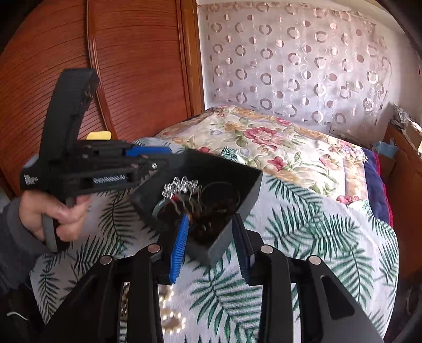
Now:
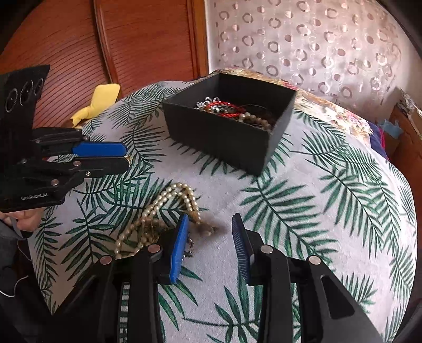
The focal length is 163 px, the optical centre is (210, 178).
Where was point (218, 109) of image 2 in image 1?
[185, 191]
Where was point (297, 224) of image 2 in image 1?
[239, 312]
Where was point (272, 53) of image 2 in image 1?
[265, 86]
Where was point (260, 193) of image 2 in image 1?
[210, 284]
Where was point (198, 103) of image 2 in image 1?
[166, 185]
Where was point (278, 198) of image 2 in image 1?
[226, 290]
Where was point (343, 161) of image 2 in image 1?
[310, 239]
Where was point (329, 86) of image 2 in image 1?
[323, 114]
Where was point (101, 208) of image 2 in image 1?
hidden
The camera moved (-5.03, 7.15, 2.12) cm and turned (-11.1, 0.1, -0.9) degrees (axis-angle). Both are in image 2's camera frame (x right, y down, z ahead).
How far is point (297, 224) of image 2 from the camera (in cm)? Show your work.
Match in image 1: (239, 312)
Lens distortion: too large to triangulate
Depth: about 12.6 cm
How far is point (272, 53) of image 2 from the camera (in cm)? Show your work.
Match in image 1: (265, 86)
Lens distortion: too large to triangulate
Depth: about 137.8 cm
